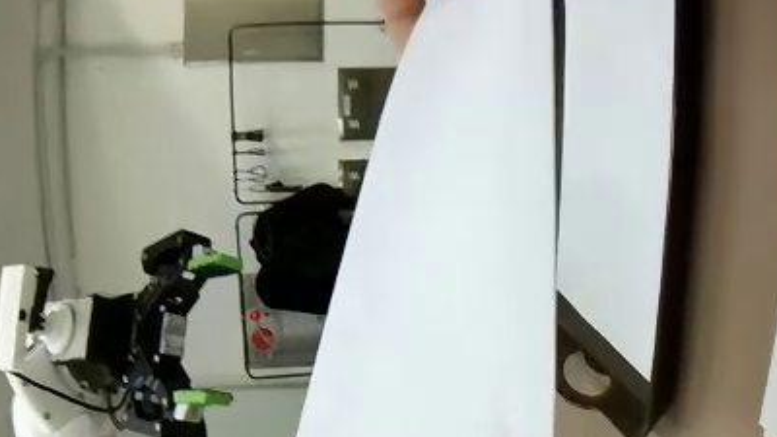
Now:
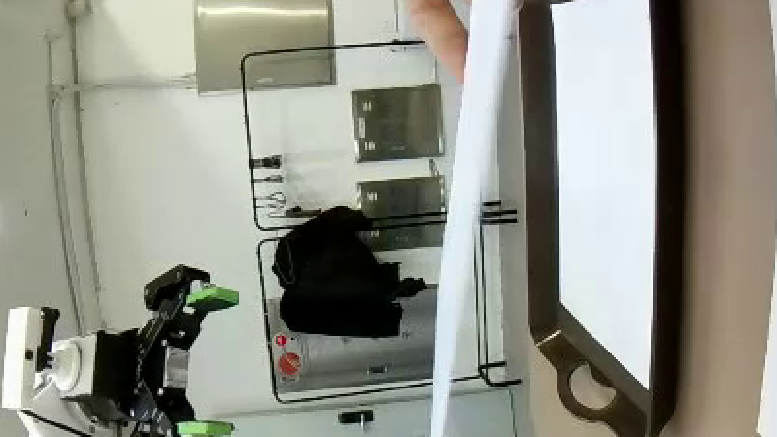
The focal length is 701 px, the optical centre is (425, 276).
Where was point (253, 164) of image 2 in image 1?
[236, 136]
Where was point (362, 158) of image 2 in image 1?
[345, 136]
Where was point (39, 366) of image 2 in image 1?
[32, 327]
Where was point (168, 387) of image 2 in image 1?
[164, 354]
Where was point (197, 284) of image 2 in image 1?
[198, 249]
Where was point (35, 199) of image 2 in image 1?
[16, 162]
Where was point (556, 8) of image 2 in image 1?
out of view
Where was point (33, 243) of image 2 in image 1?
[12, 207]
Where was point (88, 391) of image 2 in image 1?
[81, 355]
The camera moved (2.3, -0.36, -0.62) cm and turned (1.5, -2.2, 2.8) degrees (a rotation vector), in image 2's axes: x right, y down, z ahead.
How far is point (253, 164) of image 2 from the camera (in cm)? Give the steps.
In image 1: (236, 136)
Lens distortion: small
Without the rotation = (236, 136) rotated by (-1.5, 2.2, -2.8) degrees = (259, 165)
Shift in x = 259 - 253 = 6 px, too small to triangulate
Depth: about 367.8 cm
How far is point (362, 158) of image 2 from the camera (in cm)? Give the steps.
In image 1: (345, 136)
Lens distortion: small
Without the rotation = (345, 136) rotated by (-1.5, 2.2, -2.8) degrees = (366, 159)
Shift in x = 366 - 362 = 4 px, too small to triangulate
Depth: about 377.0 cm
